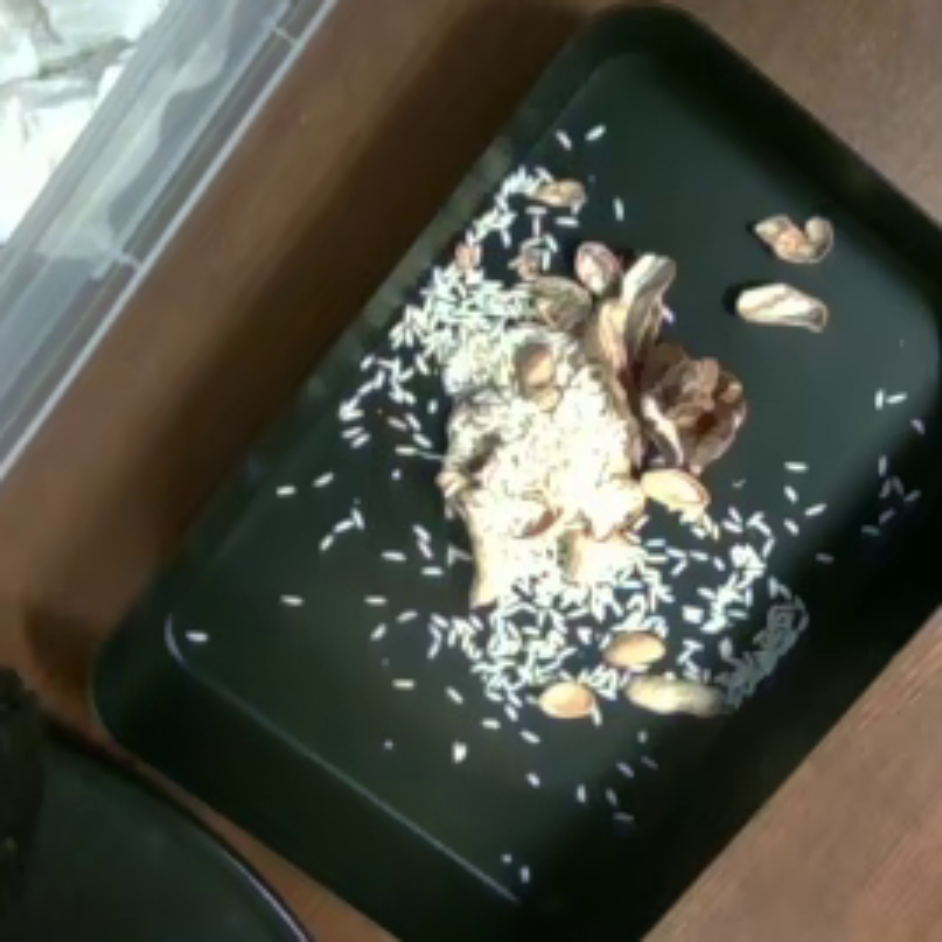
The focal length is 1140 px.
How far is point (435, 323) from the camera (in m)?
0.357
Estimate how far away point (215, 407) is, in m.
0.365
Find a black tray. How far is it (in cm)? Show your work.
Location: (246, 698)
Endpoints: (327, 880), (876, 176)
Span in pixels = √((876 − 327)² + (880 − 176)²) = 893 px
Physical span ≈ 27.8 cm
Depth = focal length × physical span / span in pixels = 1140 × 27.8 / 893 = 35.5 cm
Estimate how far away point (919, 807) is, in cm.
38.9
